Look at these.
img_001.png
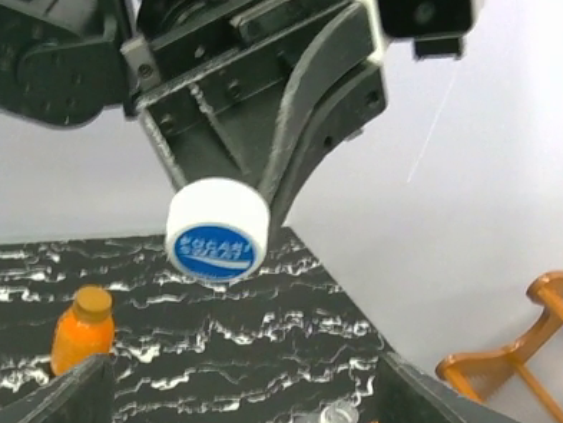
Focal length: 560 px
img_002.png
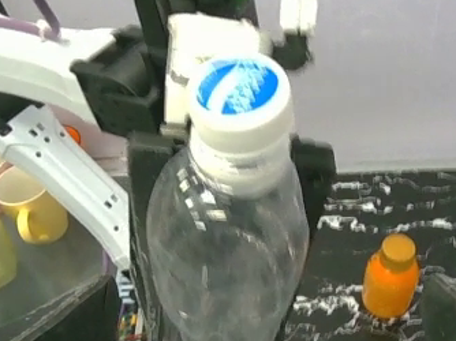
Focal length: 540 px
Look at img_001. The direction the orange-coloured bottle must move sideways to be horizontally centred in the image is right.
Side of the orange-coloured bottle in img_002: right.
